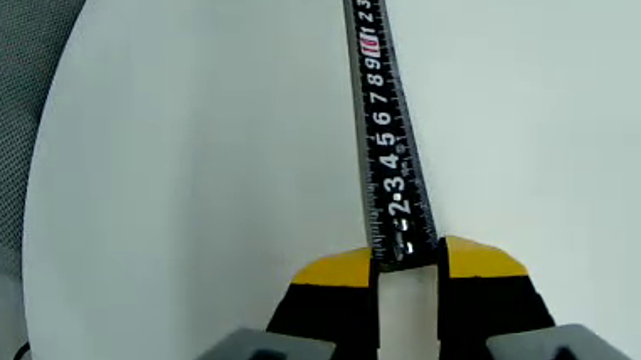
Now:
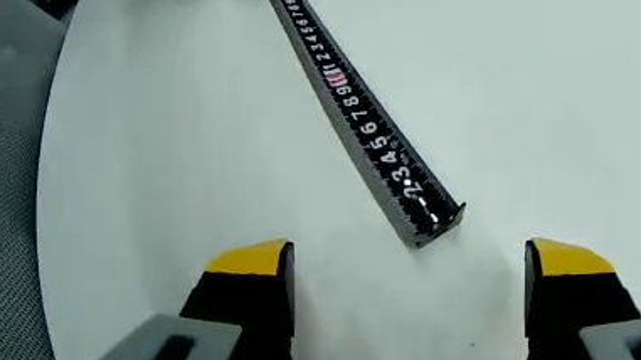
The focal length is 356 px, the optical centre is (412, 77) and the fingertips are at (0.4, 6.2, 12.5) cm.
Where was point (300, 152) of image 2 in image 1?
[306, 125]
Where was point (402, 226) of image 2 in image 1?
[372, 244]
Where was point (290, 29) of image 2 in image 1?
out of view
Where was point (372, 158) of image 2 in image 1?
[371, 155]
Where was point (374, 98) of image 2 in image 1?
[400, 88]
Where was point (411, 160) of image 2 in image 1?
[411, 174]
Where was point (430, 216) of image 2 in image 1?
[403, 246]
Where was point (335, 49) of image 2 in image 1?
[382, 15]
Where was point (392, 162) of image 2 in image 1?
[391, 167]
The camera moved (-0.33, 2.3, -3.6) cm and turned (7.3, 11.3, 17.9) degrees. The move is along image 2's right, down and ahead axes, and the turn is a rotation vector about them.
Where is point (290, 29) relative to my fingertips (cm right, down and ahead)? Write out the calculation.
Same point in image 1: out of view, so can't triangulate
Estimated depth ≈ 23.1 cm
Right of the camera ≈ -8.4 cm
Down from the camera ≈ -3.3 cm
From the fingertips = (right, down, depth) - fingertips = (-8.4, -3.3, 23.1) - (0.4, 6.2, 12.5) = (-8.8, -9.5, 10.6) cm
Between the fingers? no
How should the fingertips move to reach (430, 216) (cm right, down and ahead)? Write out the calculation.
Same point in image 1: (403, 246)
Lens distortion: too large to triangulate
Estimated depth ≈ 13.9 cm
Right of the camera ≈ 0.7 cm
Down from the camera ≈ 5.7 cm
From the fingertips = (right, down, depth) - fingertips = (0.7, 5.7, 13.9) - (0.4, 6.2, 12.5) = (0.3, -0.5, 1.4) cm
Between the fingers? maybe
